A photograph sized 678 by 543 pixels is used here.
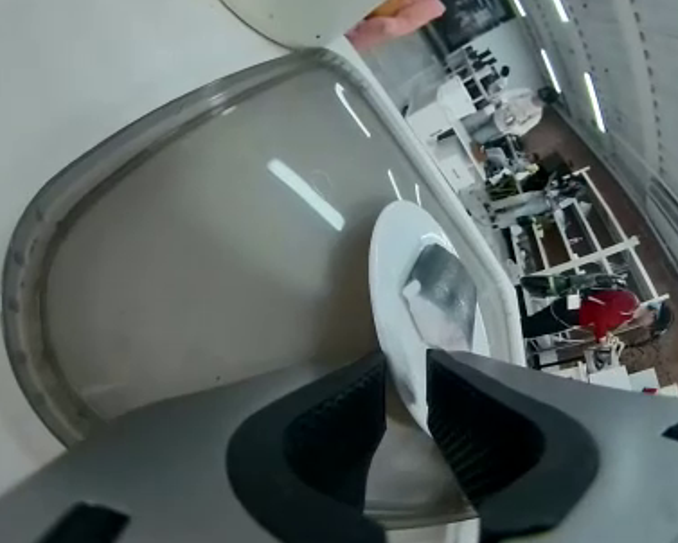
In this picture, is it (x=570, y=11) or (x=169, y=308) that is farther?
(x=570, y=11)

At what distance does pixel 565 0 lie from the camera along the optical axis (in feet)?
6.733

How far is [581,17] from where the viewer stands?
1.976 metres

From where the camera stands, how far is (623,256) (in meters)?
2.539

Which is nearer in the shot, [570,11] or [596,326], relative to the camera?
[596,326]

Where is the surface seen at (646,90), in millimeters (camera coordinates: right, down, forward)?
(3805, -2169, 1531)

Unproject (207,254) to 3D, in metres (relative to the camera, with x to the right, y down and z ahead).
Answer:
(-0.058, -0.006, 0.120)

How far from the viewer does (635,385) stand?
1.837 metres

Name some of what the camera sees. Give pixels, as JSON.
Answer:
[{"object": "plate", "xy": [394, 250]}]

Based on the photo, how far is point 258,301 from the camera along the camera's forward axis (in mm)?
133

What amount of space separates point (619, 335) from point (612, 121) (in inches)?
152.86

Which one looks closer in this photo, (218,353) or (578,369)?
(218,353)

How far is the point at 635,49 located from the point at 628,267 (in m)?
2.987

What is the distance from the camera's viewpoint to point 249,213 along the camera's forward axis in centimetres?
13.9

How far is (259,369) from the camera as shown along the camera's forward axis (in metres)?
0.124

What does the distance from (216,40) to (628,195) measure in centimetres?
555.5

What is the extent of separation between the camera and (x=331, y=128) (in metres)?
0.205

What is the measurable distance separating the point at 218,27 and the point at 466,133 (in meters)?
2.872
